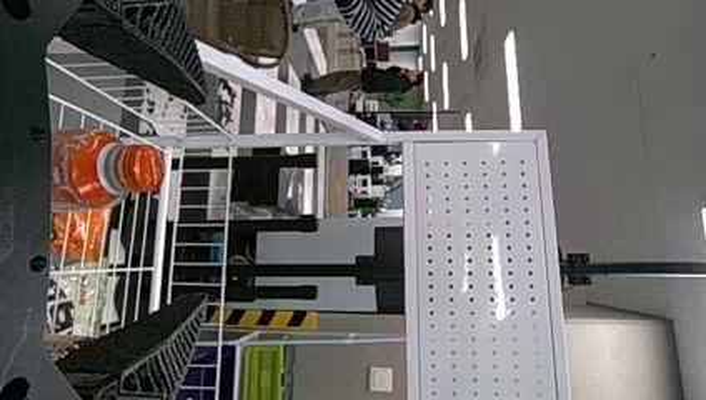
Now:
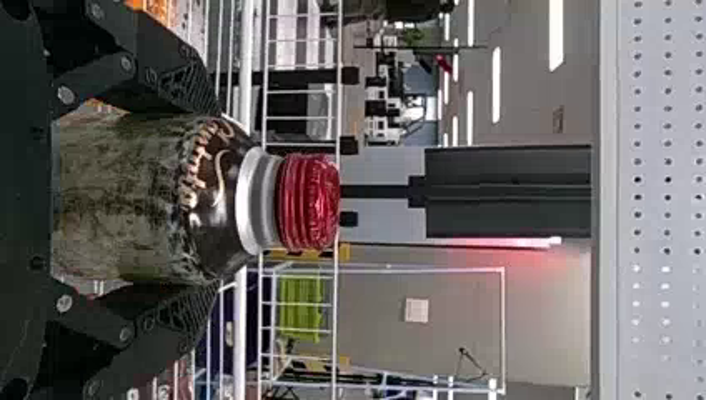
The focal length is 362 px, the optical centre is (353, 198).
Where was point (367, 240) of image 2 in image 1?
[335, 309]
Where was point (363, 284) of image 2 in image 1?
[329, 353]
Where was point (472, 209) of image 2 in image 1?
hidden
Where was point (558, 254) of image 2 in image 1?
hidden
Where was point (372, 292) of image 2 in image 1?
[337, 361]
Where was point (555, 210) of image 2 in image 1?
hidden
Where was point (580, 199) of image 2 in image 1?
hidden
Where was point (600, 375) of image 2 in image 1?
out of view
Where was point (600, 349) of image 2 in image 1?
out of view
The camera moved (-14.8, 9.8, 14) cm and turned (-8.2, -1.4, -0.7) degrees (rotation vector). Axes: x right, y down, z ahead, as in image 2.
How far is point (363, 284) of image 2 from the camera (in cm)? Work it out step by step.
Match in image 1: (329, 353)
Lens distortion: small
Without the rotation = (329, 353) rotated by (8.2, 1.4, 0.7) degrees = (337, 294)
Shift in x = 337 − 363 = -26 px
Pixels from centre = 337 − 353 = -16 px
Depth = (focal length × move right − pixels from centre × move ahead) / shift = (362 × (-14.8) − (-16) × 14) / (-26) = (-5357.6 − (-224)) / (-26) = -5133.6 / (-26) = 197.4 cm
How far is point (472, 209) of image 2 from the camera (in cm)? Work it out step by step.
Match in image 1: hidden, so can't triangulate
Estimated depth ≈ 124.6 cm
